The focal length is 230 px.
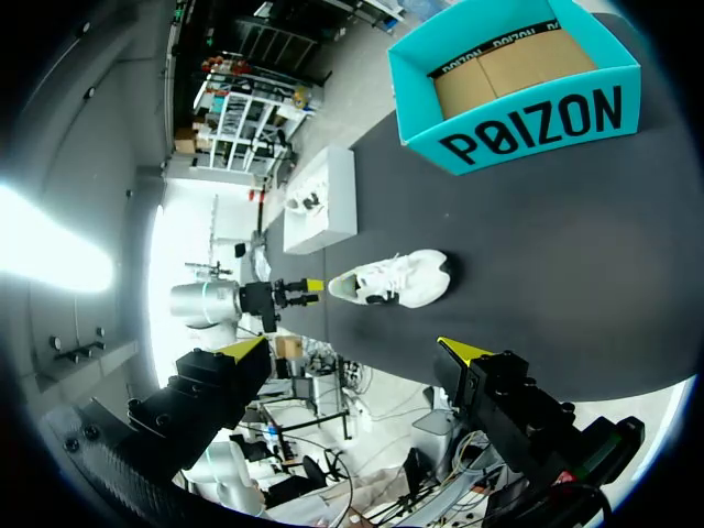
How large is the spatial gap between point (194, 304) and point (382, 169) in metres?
0.583

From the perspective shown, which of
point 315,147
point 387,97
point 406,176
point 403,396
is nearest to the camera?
point 406,176

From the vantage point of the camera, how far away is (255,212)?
4958 mm

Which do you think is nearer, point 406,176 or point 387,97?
point 406,176

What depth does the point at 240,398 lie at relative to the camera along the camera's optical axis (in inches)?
3.03

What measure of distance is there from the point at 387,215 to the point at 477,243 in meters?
0.258

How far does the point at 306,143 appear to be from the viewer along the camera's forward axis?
3.260 m

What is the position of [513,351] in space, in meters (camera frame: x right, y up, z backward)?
(0.266, -0.154, -0.300)

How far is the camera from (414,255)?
41.2cm

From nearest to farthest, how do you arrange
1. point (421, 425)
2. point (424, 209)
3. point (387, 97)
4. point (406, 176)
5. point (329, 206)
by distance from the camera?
1. point (424, 209)
2. point (406, 176)
3. point (329, 206)
4. point (421, 425)
5. point (387, 97)

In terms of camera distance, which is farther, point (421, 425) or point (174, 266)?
point (174, 266)

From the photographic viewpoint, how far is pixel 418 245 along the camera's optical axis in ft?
1.616

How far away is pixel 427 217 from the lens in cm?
47.4

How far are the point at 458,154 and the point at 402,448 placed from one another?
1.989m

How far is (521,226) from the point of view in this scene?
0.999ft

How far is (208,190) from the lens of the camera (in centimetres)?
438.1

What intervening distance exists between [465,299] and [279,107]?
3.802m

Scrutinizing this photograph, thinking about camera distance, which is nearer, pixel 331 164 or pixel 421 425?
pixel 331 164

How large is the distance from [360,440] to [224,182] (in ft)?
17.542

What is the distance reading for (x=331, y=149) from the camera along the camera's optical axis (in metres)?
0.669

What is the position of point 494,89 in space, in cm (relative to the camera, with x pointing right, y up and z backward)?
(27.6, 33.4, -30.3)

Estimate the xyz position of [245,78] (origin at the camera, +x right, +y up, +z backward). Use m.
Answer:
(-1.546, 2.583, -2.315)

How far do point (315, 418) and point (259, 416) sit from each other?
0.655 m
